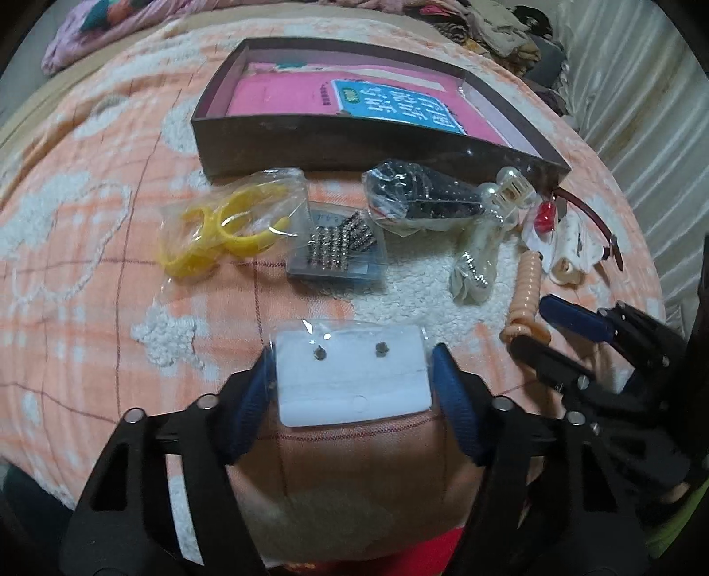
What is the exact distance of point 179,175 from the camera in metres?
0.13

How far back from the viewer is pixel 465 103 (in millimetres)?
277

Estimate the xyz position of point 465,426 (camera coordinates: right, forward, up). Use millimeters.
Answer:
(36, 74, -47)

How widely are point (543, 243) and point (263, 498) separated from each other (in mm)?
242

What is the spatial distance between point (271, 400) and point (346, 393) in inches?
1.21

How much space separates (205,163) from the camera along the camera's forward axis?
0.415ft

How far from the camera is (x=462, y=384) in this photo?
0.09 meters

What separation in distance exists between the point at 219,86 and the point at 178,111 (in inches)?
2.28

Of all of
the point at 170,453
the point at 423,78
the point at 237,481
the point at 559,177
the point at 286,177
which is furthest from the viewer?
the point at 423,78

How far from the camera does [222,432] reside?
6.4 centimetres

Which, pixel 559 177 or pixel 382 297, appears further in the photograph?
pixel 559 177

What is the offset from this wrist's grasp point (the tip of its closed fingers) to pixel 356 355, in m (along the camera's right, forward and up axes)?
(0.001, -0.021, 0.005)

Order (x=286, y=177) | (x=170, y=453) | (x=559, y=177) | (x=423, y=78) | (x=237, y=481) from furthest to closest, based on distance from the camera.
(x=423, y=78)
(x=559, y=177)
(x=286, y=177)
(x=237, y=481)
(x=170, y=453)

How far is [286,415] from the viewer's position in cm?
9.5

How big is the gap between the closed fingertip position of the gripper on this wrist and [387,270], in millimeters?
45

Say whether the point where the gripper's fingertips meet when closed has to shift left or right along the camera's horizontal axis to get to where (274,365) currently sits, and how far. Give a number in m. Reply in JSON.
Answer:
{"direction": "left", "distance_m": 0.032}

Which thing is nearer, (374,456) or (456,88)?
(374,456)

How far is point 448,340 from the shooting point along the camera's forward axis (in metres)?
0.13

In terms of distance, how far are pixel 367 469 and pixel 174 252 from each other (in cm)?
13.3

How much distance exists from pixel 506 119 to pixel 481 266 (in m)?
0.24

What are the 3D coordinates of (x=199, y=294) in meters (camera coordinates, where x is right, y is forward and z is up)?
(-0.069, 0.109, -0.006)

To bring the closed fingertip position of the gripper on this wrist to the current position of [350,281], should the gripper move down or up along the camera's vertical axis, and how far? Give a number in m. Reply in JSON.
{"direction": "up", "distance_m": 0.035}

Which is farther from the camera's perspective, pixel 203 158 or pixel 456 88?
pixel 456 88

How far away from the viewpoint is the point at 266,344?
0.11 meters

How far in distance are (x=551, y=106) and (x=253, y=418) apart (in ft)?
5.78

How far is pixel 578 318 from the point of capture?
0.431 feet

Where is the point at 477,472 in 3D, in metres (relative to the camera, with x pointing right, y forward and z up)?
(0.063, 0.104, -0.098)
